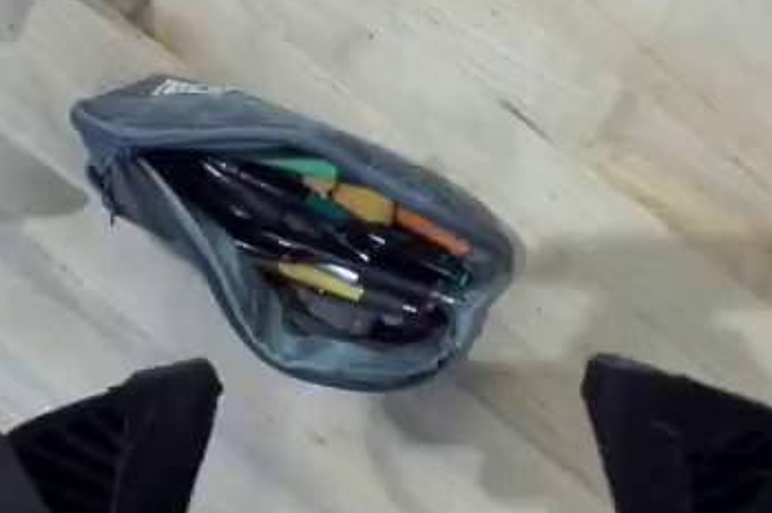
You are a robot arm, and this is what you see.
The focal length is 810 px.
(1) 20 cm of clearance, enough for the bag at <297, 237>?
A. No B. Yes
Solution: B.
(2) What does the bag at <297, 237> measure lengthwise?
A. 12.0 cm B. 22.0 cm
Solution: B.
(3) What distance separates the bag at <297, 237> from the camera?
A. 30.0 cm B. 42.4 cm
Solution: B.
